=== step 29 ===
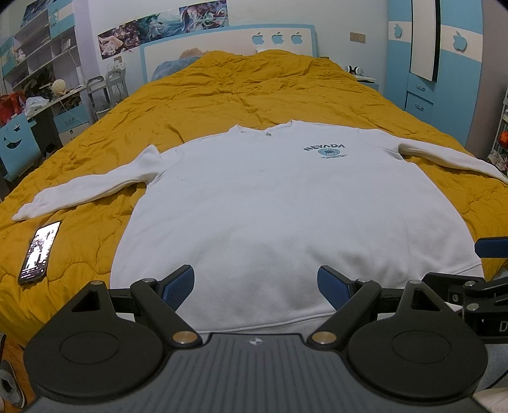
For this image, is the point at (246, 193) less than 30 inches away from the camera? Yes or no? yes
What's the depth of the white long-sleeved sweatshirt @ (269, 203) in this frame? approx. 12.9 inches
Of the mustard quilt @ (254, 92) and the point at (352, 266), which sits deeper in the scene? the mustard quilt @ (254, 92)
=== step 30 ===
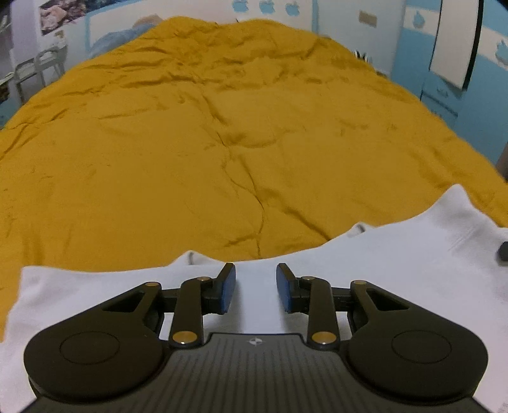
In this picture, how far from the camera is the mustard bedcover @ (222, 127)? approx. 13.7 inches
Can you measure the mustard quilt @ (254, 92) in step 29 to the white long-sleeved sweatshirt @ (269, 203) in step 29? approx. 34.3 inches
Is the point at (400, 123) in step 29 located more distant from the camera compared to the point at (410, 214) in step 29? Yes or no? yes
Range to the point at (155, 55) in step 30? approx. 31.8 inches
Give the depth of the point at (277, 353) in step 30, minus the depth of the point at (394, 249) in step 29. -7.7 inches
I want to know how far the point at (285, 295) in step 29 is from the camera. approx. 8.9 inches
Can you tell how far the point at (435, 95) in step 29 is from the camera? approx. 48.1 inches
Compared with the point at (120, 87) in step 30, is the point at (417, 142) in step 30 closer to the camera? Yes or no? yes
